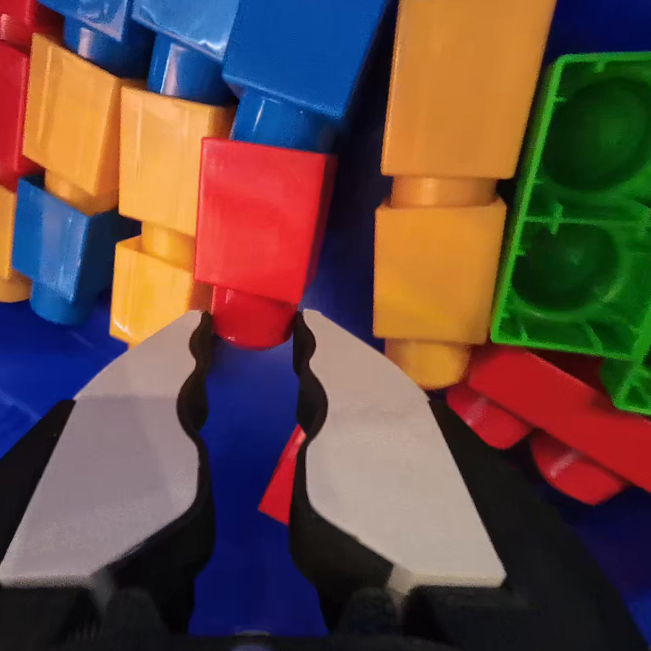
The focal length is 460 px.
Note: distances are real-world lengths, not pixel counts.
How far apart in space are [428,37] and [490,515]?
0.101 meters

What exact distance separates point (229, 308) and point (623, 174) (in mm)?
106

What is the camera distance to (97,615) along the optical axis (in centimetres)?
5.7

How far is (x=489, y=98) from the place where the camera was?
0.115m

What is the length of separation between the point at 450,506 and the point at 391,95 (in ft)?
0.312

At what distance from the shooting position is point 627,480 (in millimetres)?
148

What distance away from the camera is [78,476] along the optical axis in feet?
0.227

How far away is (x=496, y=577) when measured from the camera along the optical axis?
0.064 metres

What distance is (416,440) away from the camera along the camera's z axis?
86 millimetres

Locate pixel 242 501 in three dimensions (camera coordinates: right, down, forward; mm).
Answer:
(-37, 76, 188)

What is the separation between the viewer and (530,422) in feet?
0.496

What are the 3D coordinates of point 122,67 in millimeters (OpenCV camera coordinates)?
(-63, -78, 138)

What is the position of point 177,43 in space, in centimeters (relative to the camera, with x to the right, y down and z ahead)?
(-4.2, -7.6, 12.6)

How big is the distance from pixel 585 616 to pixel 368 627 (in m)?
0.028

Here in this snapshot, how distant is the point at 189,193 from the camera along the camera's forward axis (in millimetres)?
139

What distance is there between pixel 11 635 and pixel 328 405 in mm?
62

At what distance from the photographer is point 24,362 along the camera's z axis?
7.43 inches
